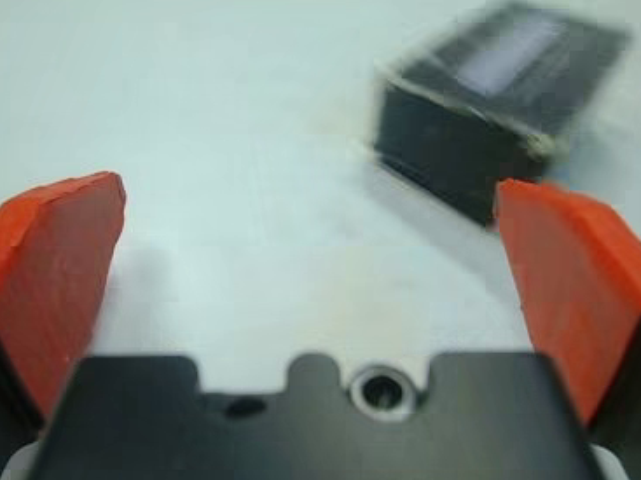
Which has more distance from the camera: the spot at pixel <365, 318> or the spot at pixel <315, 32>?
The spot at pixel <315, 32>, it's more distant.
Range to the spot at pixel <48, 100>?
Looks like 154 millimeters.
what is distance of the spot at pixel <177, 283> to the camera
The depth is 123 millimeters.
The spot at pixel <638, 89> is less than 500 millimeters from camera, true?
yes
